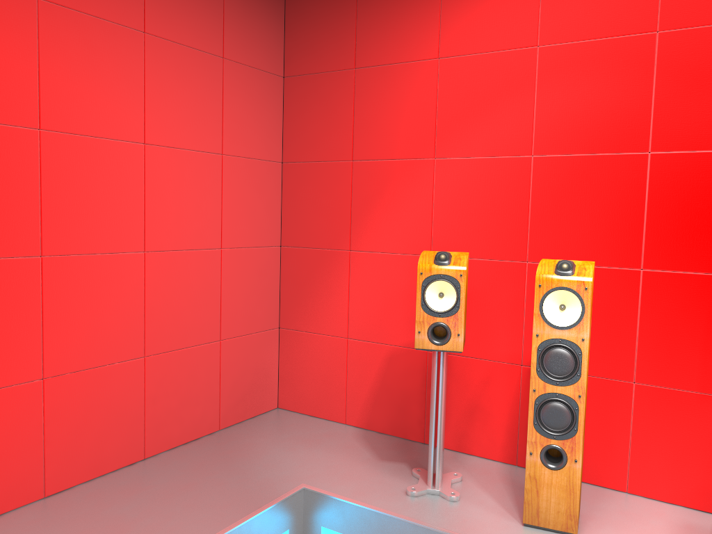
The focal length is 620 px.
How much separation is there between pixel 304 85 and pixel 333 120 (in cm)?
30

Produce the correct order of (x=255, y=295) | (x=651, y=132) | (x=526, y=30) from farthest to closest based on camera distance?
1. (x=255, y=295)
2. (x=526, y=30)
3. (x=651, y=132)

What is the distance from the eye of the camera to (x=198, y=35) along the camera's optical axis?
3.07 metres

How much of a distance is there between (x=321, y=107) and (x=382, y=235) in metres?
0.83

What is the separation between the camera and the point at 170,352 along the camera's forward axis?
306cm

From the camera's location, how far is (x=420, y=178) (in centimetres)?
320

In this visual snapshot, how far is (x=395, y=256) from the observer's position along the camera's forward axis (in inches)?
130

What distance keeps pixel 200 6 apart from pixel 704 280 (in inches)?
104

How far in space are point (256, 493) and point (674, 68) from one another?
250 centimetres

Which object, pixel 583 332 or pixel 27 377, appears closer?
pixel 583 332

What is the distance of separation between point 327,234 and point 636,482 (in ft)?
6.49

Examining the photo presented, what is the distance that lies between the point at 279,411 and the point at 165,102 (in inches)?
74.8

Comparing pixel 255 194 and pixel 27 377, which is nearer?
pixel 27 377

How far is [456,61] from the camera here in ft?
10.0

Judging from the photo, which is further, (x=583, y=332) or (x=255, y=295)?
(x=255, y=295)

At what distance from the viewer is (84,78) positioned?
257 cm

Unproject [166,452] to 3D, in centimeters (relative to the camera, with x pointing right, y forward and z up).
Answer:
(-94, 306, -92)

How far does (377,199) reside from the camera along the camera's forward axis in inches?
132

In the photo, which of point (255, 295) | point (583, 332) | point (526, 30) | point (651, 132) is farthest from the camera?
point (255, 295)

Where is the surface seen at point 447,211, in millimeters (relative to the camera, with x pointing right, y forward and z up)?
(464, 3131, 281)

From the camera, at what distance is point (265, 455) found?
10.1ft

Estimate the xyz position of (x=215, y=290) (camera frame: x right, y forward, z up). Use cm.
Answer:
(-75, 329, -12)

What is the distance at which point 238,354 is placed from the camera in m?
3.48
